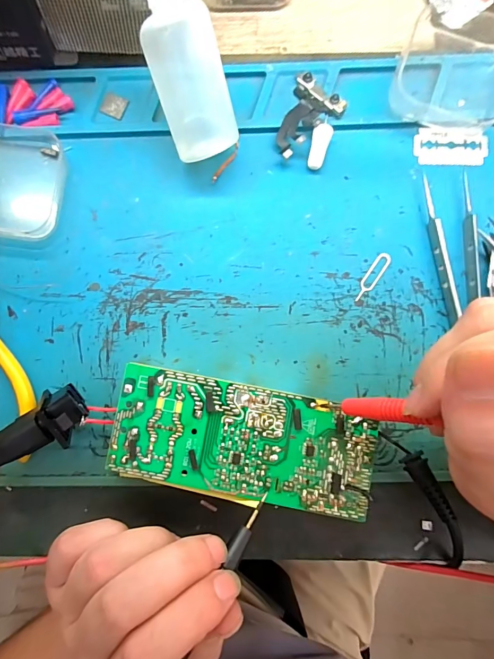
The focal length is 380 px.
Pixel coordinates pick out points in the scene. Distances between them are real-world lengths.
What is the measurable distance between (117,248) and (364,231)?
0.147 metres

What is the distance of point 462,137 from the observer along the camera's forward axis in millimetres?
255

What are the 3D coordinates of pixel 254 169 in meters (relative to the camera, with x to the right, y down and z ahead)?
(0.002, -0.094, 0.237)

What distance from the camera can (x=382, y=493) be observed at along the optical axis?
22.2cm

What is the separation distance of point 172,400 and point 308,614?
37.1cm

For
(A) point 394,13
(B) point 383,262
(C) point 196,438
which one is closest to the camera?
(C) point 196,438

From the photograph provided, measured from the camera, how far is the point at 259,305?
226 mm

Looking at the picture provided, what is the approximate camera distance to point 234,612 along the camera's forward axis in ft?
0.486

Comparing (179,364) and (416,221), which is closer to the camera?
(179,364)

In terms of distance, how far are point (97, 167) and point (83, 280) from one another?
6.9 cm

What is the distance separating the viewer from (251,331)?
0.731ft

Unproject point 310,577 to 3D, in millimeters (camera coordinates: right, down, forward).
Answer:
(69, 285, 423)

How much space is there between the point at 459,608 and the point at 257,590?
85.9 cm

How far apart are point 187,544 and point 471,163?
0.265m

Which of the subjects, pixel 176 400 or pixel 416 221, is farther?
pixel 416 221

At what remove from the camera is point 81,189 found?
0.221 meters

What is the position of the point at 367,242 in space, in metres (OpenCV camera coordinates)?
(0.068, -0.049, 0.240)

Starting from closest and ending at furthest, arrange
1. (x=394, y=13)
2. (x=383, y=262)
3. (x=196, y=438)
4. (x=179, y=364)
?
(x=196, y=438) < (x=179, y=364) < (x=383, y=262) < (x=394, y=13)

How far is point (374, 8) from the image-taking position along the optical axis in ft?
0.880

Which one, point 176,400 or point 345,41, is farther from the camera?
point 345,41

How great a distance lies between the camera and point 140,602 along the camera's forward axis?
0.419ft

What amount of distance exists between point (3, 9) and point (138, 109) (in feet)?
0.255

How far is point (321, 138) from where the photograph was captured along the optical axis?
0.238 m
